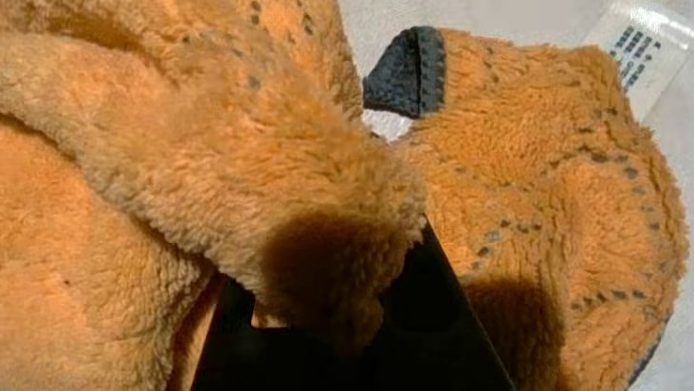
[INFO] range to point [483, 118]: 12cm
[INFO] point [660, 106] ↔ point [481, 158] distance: 5cm
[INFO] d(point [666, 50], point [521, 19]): 3cm
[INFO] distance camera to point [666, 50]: 15cm
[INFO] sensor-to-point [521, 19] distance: 15cm
